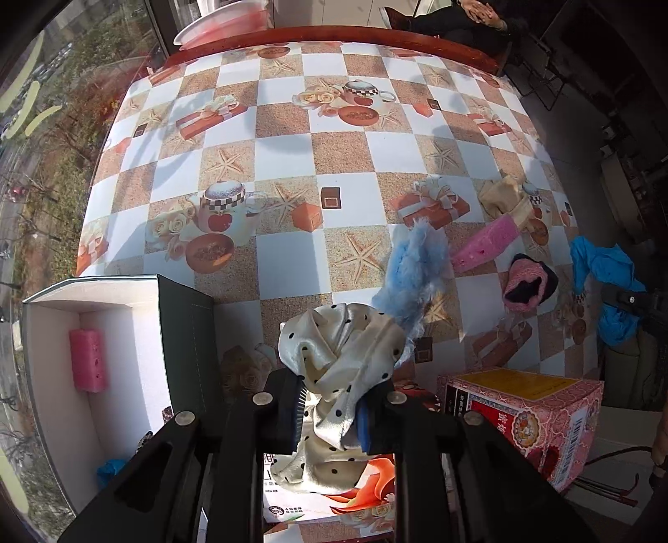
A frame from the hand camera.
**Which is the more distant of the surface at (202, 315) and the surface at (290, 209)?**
The surface at (290, 209).

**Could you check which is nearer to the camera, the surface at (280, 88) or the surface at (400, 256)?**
It's the surface at (400, 256).

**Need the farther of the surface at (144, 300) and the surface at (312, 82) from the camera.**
Farther: the surface at (312, 82)

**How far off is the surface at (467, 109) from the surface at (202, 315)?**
About 465 mm.

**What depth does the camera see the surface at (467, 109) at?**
Looks like 298 mm.

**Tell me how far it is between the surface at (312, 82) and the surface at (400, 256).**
roughly 284 mm

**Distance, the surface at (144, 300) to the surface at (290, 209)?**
About 170 mm, straight-line.

